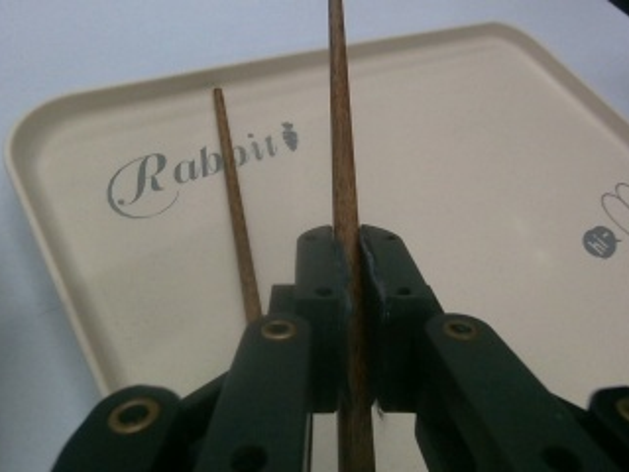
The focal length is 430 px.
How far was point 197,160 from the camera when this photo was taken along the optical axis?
0.20 m

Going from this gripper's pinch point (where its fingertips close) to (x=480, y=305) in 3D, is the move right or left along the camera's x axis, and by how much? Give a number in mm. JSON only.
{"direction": "right", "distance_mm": 71}

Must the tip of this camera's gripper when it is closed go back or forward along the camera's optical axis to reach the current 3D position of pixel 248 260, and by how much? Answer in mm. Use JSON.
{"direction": "forward", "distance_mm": 65}

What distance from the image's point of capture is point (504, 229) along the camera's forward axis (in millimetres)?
236

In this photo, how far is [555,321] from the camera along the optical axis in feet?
0.70

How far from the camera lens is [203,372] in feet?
0.49

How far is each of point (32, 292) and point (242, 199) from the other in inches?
3.55

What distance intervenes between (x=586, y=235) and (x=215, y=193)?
21.6cm

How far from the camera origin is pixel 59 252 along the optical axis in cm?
15.7

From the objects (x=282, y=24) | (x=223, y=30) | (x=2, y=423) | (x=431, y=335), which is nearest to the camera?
(x=431, y=335)

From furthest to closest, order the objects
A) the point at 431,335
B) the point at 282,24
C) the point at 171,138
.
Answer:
1. the point at 282,24
2. the point at 171,138
3. the point at 431,335

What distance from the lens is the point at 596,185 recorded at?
0.930 feet

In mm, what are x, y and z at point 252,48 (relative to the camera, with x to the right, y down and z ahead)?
(-38, -114, 257)

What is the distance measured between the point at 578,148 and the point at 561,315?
0.15 m

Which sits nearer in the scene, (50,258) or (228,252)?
(50,258)

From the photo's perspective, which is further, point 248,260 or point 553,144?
point 553,144

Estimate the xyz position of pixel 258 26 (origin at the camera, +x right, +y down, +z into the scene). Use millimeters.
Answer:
(-36, -135, 271)

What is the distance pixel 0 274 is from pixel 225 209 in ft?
0.29

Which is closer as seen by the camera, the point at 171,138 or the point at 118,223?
the point at 118,223

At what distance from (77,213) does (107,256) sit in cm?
2.3

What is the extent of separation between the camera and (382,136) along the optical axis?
24.5 centimetres

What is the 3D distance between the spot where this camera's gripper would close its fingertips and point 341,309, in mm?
40

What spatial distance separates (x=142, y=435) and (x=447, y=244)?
0.19 meters

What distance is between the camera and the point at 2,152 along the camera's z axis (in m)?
0.17

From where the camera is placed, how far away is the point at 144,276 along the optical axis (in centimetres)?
16.3

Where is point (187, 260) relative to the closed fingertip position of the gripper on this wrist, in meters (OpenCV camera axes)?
(-0.059, 0.004, 0.059)

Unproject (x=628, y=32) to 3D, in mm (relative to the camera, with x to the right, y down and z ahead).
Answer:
(327, -213, 450)
